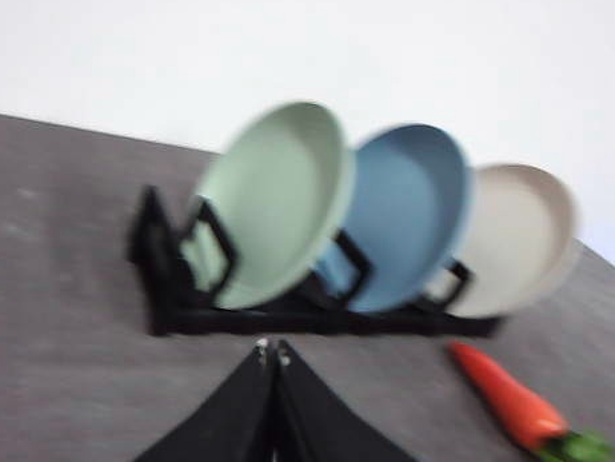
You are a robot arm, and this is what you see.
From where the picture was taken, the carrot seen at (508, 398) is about 21.7 inches away.
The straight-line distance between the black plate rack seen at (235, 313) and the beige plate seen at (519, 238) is 13.6 inches.
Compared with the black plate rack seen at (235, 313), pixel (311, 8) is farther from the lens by 12.5 inches.
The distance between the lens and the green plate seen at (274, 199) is 22.0 inches.
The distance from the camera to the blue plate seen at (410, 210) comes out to 24.1 inches.
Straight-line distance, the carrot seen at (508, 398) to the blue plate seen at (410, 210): 7.7 inches.
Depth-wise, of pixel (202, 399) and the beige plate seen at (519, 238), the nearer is pixel (202, 399).
